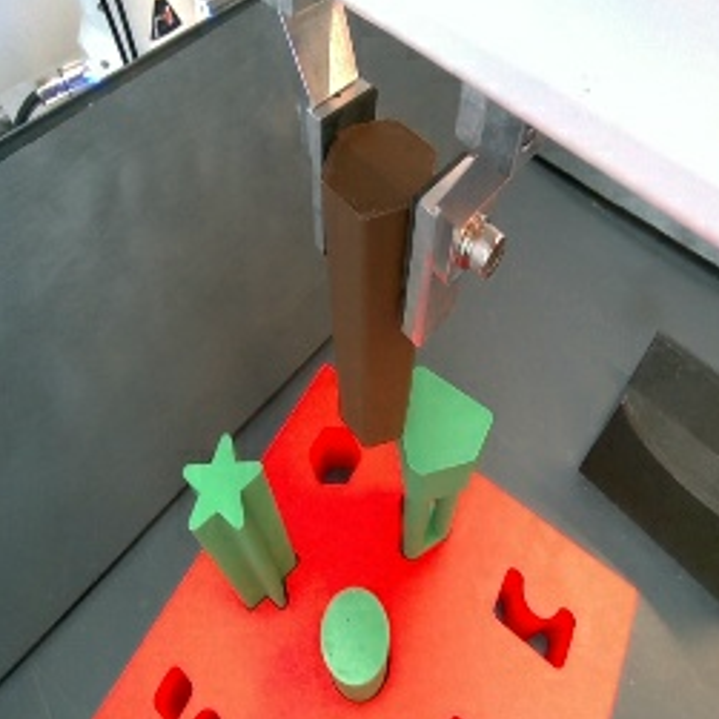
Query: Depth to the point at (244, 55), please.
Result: 36cm
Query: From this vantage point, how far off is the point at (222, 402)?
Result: 36cm
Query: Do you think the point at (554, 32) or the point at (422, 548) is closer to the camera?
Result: The point at (554, 32)
